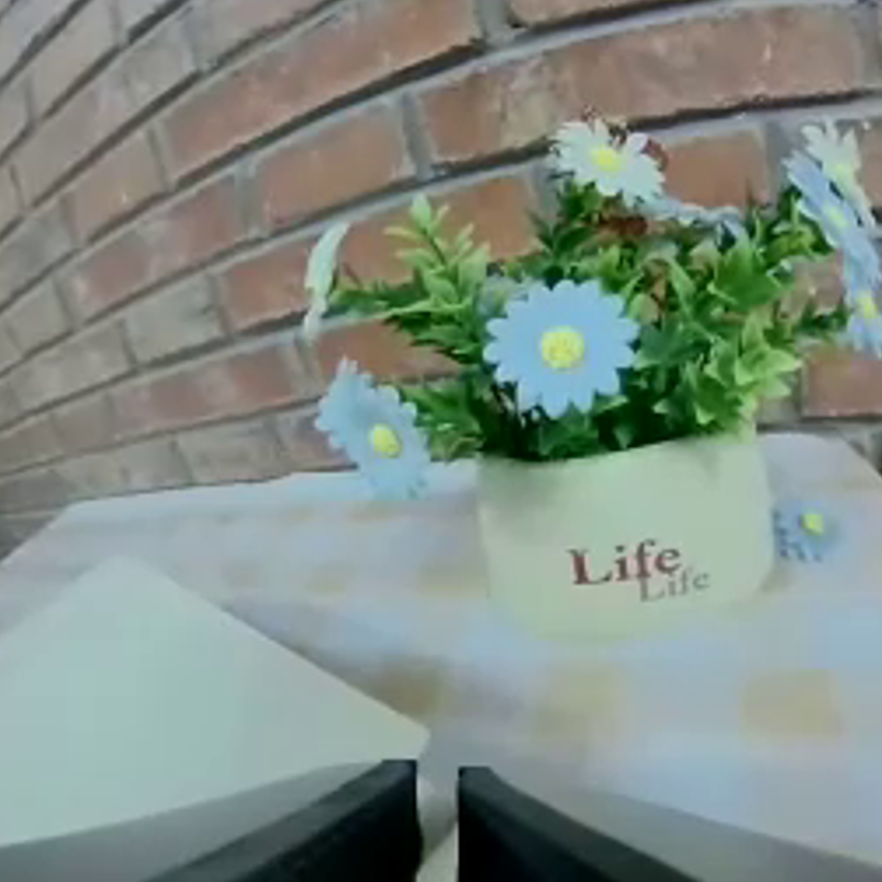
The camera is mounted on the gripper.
How long is the small flower pot in reality in meters? Roughly is fine.
That's around 0.11 meters.
